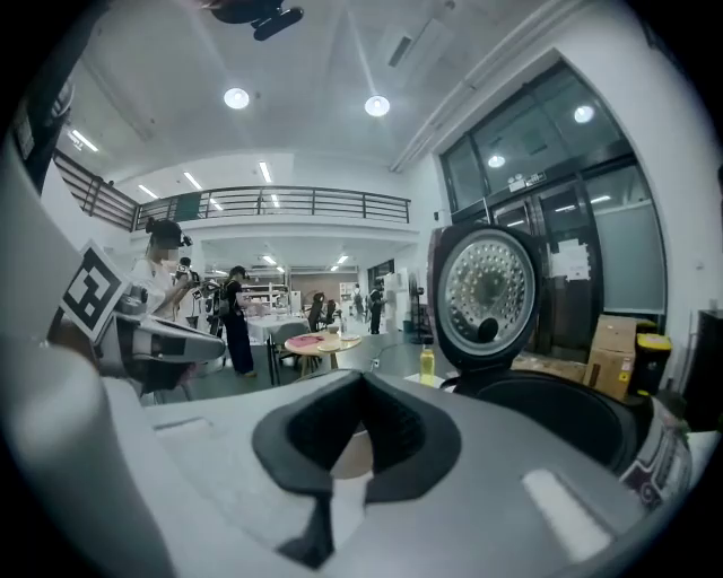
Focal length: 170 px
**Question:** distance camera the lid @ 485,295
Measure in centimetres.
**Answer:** 27.4 centimetres

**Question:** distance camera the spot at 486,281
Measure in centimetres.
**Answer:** 27.1 centimetres

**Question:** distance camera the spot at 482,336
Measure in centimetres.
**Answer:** 27.9 centimetres

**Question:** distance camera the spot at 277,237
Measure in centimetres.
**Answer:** 341.4 centimetres

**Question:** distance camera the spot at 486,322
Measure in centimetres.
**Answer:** 27.7 centimetres

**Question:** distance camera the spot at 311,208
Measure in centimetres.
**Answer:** 368.2 centimetres

